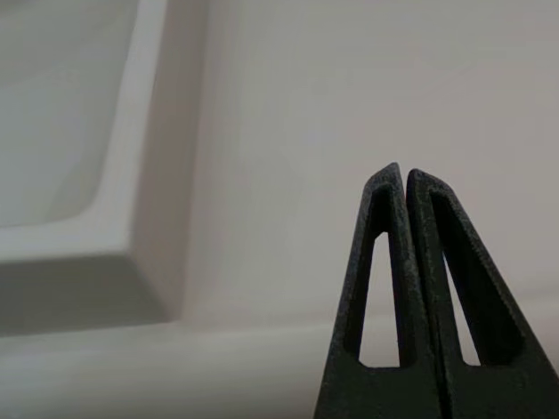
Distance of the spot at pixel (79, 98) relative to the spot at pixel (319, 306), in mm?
234 mm.
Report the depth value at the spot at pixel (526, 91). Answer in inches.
12.5 in.
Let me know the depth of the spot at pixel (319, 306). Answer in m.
0.249 m.
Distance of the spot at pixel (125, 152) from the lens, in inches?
8.6 in.
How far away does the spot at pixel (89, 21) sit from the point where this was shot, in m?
0.443 m.
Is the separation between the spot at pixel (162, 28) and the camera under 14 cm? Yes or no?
No.
